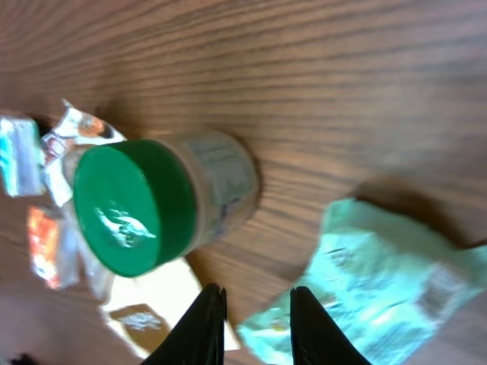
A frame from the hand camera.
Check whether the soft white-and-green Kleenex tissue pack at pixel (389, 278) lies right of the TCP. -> Yep
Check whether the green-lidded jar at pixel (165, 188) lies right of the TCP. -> Nope
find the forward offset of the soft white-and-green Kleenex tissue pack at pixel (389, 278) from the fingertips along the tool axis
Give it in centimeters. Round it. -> 4
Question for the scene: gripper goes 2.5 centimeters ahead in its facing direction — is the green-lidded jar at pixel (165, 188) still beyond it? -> Yep
